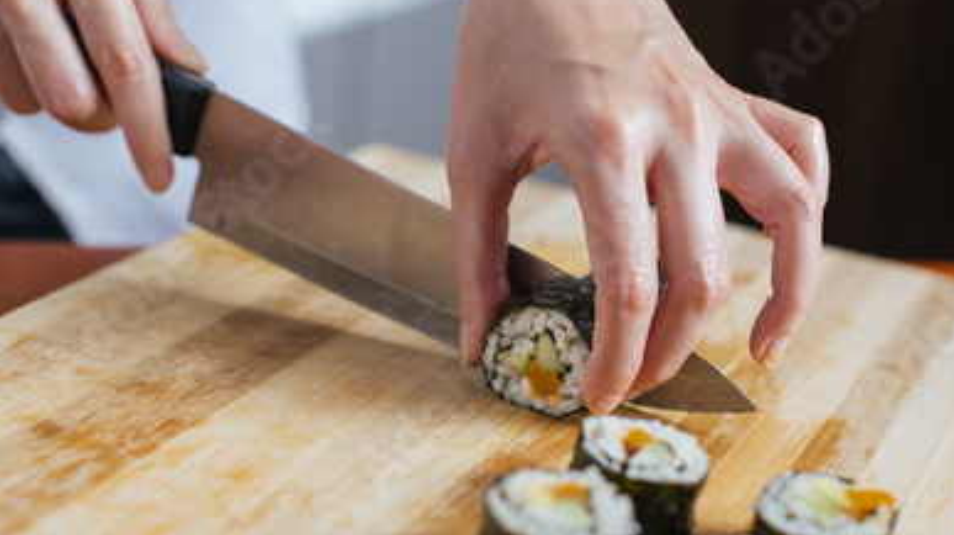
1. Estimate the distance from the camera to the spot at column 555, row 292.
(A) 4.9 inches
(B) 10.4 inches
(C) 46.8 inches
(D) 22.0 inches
(D)
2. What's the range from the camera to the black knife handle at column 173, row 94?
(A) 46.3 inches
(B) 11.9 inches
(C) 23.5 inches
(C)
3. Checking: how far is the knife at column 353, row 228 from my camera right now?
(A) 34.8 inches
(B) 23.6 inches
(B)
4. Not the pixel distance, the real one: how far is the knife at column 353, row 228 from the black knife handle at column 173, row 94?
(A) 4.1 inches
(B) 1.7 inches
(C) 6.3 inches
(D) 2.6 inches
(D)
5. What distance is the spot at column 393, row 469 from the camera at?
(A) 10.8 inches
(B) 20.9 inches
(B)
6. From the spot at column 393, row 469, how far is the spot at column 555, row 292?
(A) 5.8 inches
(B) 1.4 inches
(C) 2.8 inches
(C)
